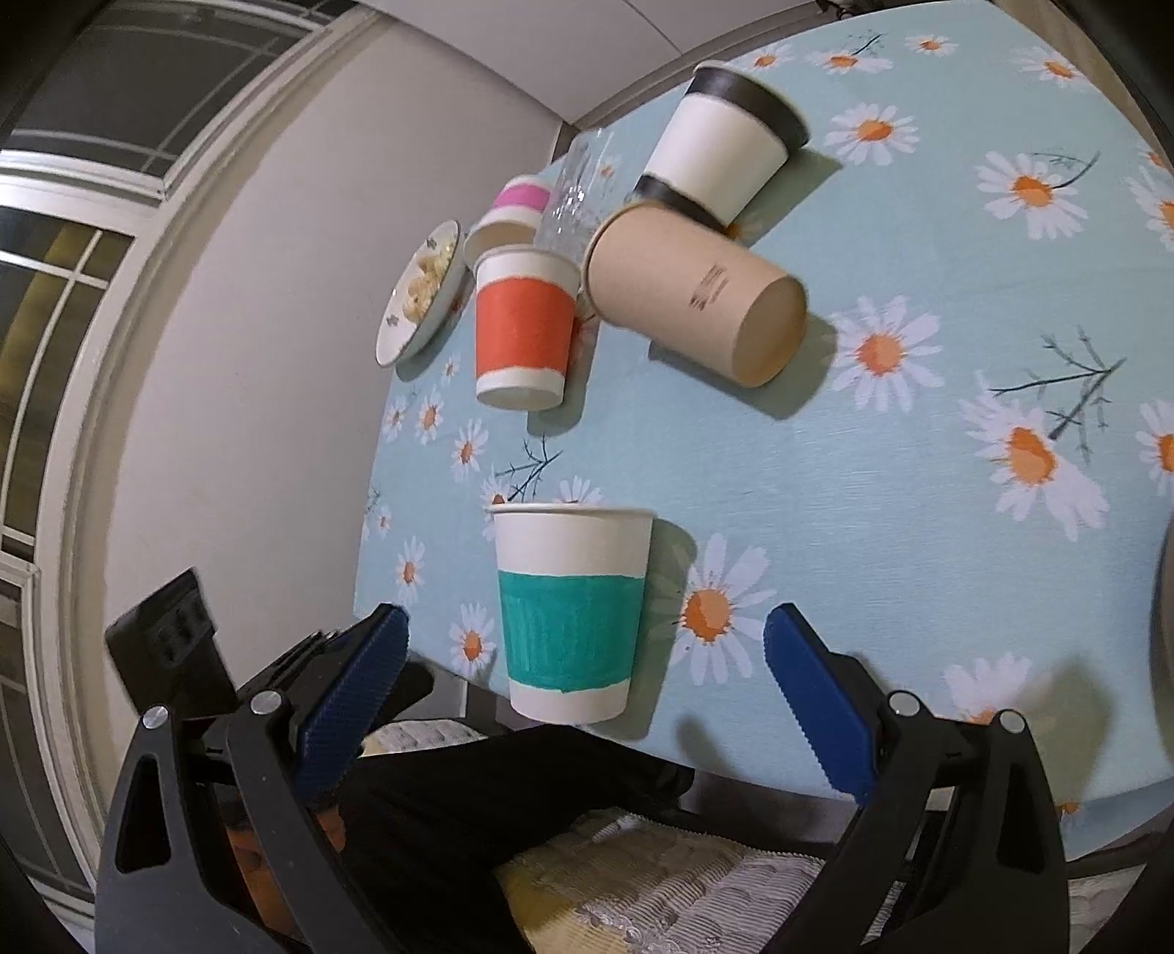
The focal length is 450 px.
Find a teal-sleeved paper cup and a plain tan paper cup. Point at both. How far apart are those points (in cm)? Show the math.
Teal-sleeved paper cup: at (572, 564), depth ≈ 17.0 cm
Plain tan paper cup: at (662, 276), depth ≈ 16.6 cm
Gap across the image ≈ 12.0 cm
Depth gap = 17.0 - 16.6 = 0.4 cm
Distance = √(gap across the image² + depth gap²) = √(12.0² + 0.4²) = 12.0 cm
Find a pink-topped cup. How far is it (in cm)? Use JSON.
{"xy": [511, 220], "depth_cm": 28.2}
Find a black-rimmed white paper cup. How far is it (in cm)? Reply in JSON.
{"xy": [731, 133], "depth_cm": 16.1}
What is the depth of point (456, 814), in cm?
33.0
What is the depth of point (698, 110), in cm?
16.1
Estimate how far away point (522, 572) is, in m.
0.17
